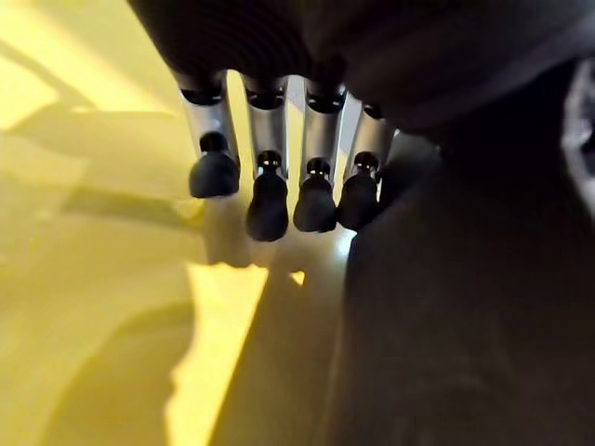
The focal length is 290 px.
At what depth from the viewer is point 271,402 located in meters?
0.113

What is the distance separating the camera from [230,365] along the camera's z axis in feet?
0.361

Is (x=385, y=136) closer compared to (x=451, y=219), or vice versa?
(x=451, y=219)

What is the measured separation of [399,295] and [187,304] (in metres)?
0.078

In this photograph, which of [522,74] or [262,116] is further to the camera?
[262,116]

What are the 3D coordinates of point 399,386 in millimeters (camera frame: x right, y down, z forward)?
(21, 32, 64)

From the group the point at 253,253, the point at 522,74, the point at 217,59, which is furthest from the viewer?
the point at 253,253

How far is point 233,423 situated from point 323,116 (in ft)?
0.367

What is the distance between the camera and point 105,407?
0.086 metres

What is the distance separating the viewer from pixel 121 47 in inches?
5.09

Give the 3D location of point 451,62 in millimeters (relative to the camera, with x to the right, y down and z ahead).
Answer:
(24, -29, 46)

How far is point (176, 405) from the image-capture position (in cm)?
9.6

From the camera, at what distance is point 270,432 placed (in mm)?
108

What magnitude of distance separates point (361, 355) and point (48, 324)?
0.305 feet

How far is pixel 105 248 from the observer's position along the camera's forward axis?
0.101 meters

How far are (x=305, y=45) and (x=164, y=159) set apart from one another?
89 millimetres

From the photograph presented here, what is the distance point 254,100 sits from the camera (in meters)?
0.094

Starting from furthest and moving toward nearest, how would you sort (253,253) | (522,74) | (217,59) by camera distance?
(253,253) → (217,59) → (522,74)

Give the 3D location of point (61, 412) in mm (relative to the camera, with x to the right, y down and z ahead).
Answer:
(-68, 48, 81)

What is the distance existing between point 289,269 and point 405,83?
3.98 inches

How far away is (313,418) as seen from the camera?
11.9 cm

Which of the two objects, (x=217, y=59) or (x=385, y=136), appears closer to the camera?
(x=217, y=59)

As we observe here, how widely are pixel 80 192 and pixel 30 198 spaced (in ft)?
0.046
